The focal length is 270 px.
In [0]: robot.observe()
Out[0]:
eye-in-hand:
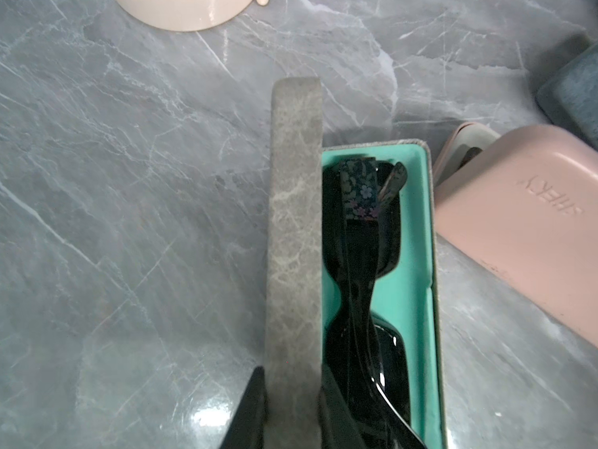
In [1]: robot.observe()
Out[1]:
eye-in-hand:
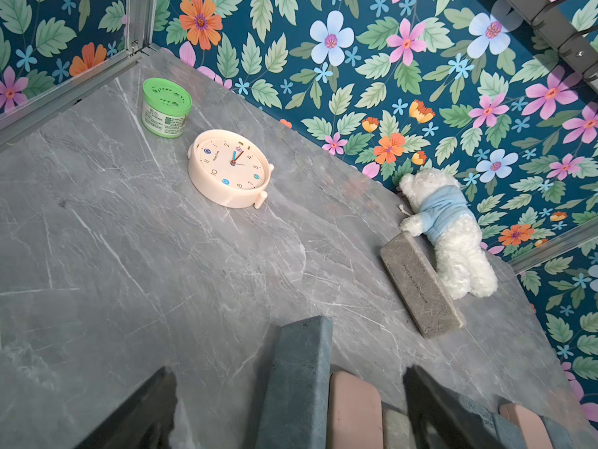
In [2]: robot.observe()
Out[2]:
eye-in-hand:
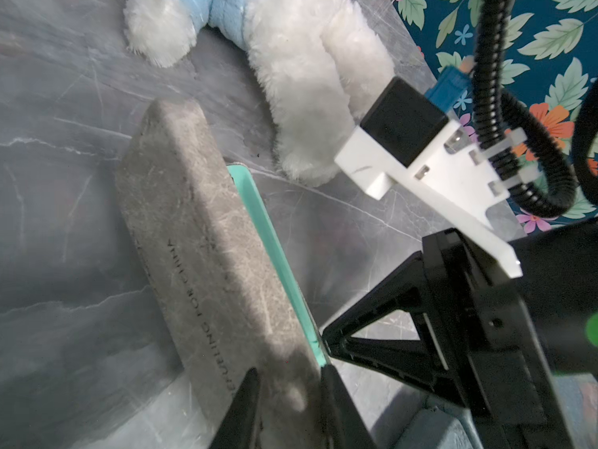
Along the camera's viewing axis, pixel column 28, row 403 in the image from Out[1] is 200 mm out.
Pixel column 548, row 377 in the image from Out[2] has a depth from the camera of 88 mm.
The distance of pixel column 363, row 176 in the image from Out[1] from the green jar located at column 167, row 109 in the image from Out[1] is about 460 mm.
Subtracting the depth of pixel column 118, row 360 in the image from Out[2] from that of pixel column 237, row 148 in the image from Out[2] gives 79 mm.
